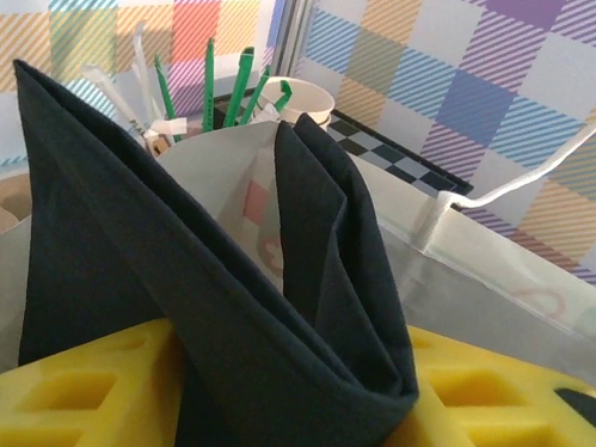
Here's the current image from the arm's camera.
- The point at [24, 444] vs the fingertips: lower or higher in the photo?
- lower
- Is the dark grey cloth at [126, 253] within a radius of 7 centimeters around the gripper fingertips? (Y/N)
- Y
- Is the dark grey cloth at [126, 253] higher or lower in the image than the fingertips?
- higher
